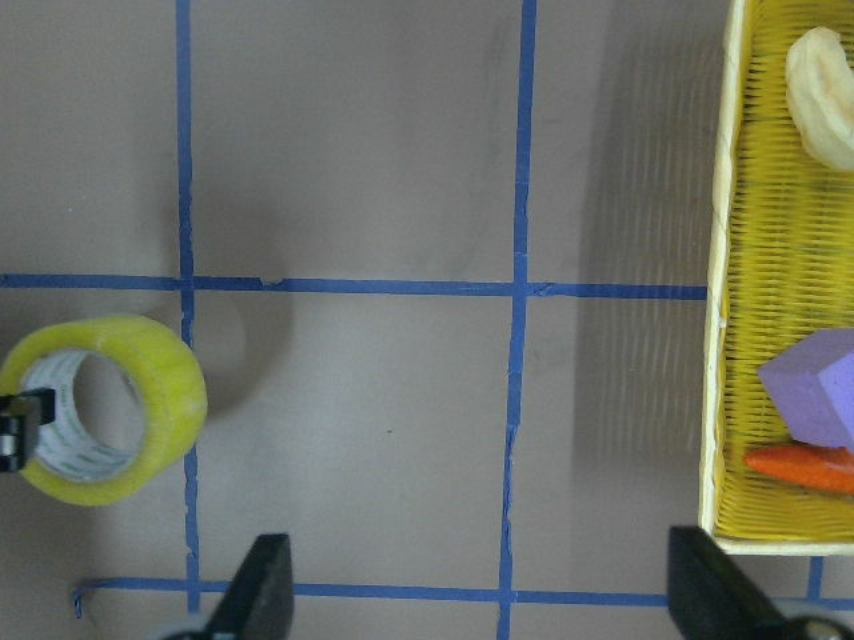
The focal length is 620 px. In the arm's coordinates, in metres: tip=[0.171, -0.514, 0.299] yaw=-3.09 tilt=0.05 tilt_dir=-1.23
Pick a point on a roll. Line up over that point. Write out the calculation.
Roll: pixel (75, 467)
Going straight down, the gripper lands at: (456, 378)
Error right in the image ≈ -0.230 m
Error up in the image ≈ -0.034 m
Image right, in the arm's axes = (cos(yaw), sin(yaw)) = (cos(-3.09), sin(-3.09)) = (-0.999, -0.052)
Image up, in the arm's axes = (-sin(yaw), cos(yaw)) = (0.052, -0.999)
Move = error right * image right + error up * image up = -0.230 * (-0.999, -0.052) + (-0.034) * (0.052, -0.999) = (0.228, 0.046) m
New position = tip + move = (0.171, -0.514) + (0.228, 0.046) = (0.399, -0.468) m
Length of the move = sqrt(0.228^2 + 0.046^2) = 0.233 m
Lined up already (within 0.02 m)? 0.233 >= 0.02, so no
